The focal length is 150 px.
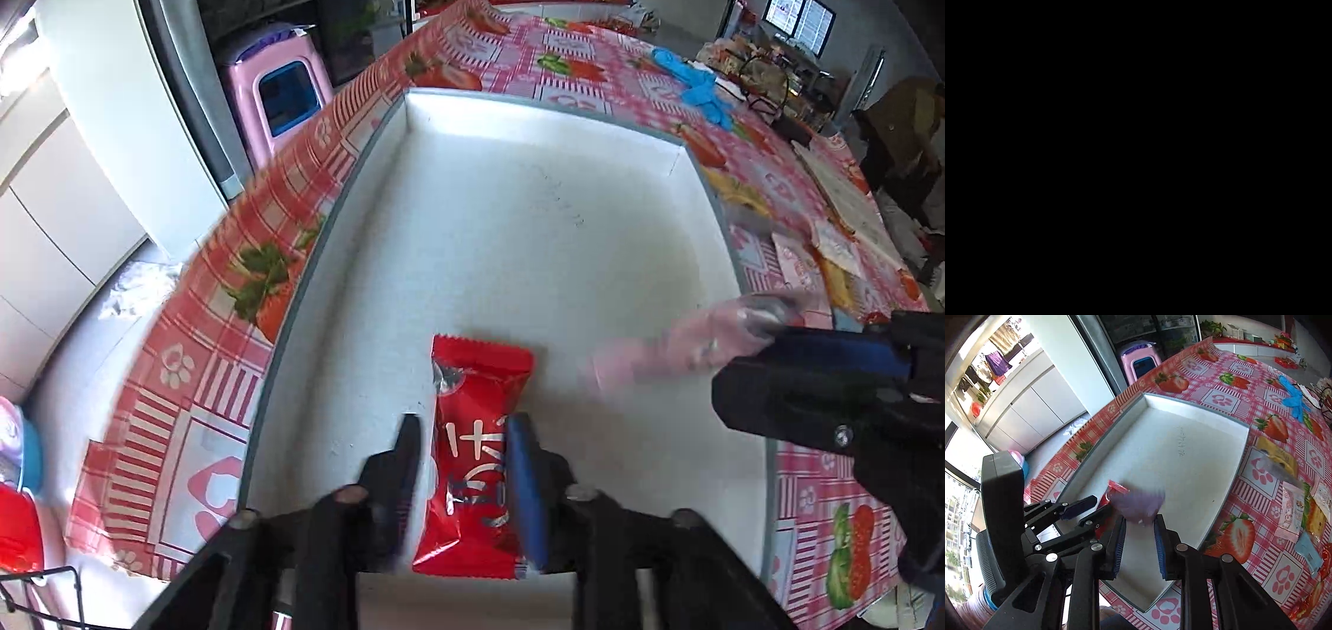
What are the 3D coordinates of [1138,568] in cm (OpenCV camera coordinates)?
(-0.1, 11.5, 17.2)

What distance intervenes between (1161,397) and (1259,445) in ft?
0.642

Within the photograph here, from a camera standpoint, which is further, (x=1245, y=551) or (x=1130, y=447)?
(x=1130, y=447)

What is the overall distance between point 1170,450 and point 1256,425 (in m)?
0.182

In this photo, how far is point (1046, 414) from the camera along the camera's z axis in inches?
43.14

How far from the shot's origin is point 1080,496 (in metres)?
0.244

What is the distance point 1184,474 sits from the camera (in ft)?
0.674

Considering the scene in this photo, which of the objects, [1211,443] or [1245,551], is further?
[1211,443]

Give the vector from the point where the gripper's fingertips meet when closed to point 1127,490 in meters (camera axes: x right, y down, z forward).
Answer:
(-0.019, -0.023, 0.076)

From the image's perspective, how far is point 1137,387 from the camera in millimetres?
270

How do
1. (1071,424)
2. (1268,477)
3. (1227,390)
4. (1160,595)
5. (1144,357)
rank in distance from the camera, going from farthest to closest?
(1071,424) > (1144,357) > (1227,390) > (1268,477) > (1160,595)

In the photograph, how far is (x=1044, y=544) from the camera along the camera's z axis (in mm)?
109

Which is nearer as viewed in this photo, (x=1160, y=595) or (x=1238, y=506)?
(x=1160, y=595)

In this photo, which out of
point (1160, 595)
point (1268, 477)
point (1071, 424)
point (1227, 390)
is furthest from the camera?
point (1071, 424)

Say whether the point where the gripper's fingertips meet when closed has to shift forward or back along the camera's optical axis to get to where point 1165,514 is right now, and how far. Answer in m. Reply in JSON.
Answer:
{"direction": "forward", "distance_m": 0.063}

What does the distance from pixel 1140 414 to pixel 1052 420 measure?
131.3 centimetres

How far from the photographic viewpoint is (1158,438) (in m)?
0.244

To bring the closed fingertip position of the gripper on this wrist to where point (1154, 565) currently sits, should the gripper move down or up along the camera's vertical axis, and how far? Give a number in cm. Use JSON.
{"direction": "down", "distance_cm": 7.2}

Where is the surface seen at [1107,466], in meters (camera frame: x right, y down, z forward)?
(-0.057, -0.026, 0.253)

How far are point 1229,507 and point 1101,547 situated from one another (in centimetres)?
17.2

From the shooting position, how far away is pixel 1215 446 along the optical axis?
207 millimetres

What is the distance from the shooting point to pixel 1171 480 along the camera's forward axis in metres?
0.208

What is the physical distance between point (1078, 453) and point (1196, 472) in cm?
20.7

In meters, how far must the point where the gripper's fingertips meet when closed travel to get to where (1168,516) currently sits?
0.071

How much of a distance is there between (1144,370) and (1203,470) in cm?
119.5

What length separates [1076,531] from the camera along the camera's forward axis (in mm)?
135

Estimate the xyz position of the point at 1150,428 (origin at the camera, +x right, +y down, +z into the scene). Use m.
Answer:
(0.019, -0.095, 0.259)
